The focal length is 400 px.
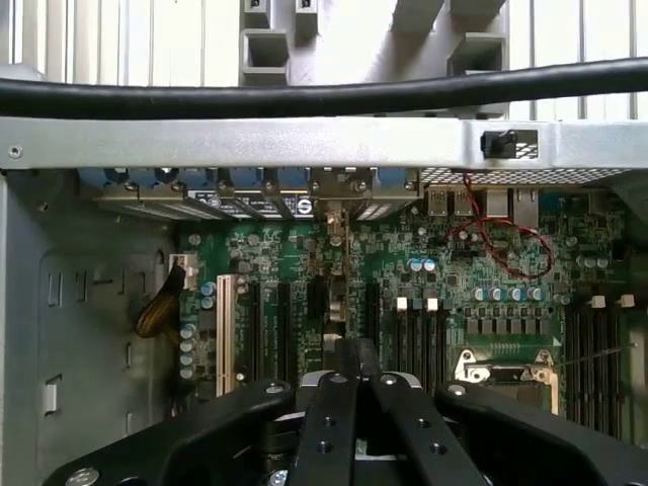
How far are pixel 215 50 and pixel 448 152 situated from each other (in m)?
0.243

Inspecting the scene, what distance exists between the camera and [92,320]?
0.188 meters

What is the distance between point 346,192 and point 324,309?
0.417 feet

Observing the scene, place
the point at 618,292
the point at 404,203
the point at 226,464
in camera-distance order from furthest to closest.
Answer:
the point at 618,292 → the point at 404,203 → the point at 226,464

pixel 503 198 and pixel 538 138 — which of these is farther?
pixel 503 198

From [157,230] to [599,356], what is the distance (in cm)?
32.2

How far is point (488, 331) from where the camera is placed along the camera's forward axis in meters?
0.279

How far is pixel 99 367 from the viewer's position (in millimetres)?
195

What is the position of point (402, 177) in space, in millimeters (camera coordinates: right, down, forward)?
(33, -29, 167)

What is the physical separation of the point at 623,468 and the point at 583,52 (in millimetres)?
345

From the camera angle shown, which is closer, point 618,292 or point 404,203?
point 404,203

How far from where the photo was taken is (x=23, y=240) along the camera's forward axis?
0.144 metres

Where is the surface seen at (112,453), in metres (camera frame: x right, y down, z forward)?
(-0.042, 0.041, 0.078)

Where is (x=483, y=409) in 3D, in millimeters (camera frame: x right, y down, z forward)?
(40, 40, 98)

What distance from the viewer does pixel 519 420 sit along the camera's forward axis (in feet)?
0.297

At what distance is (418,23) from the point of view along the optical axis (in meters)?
0.295

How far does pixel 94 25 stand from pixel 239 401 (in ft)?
1.084

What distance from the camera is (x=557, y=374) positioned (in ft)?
0.927

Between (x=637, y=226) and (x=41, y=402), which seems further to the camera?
(x=637, y=226)

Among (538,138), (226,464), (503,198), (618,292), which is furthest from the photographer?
(618,292)

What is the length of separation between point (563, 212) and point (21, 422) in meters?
0.330

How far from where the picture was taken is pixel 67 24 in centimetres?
30.3

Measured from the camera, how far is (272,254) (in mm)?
285
